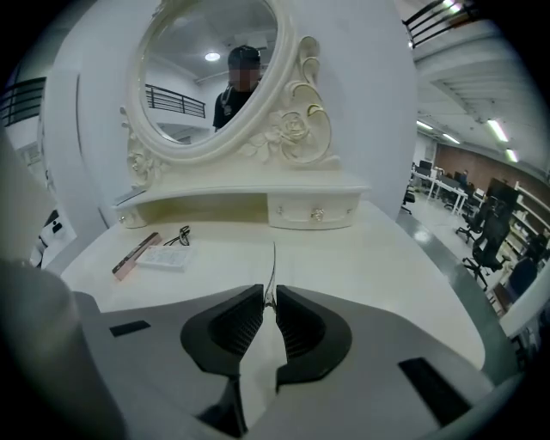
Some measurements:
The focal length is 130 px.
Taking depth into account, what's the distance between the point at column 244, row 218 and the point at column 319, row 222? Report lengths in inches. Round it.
7 inches
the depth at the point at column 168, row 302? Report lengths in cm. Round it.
13 centimetres
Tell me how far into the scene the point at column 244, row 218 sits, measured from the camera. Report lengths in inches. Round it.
12 inches
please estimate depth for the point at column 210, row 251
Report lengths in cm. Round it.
21 centimetres
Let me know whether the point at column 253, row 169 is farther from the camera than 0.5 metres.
no
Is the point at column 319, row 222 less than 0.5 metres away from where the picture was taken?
yes
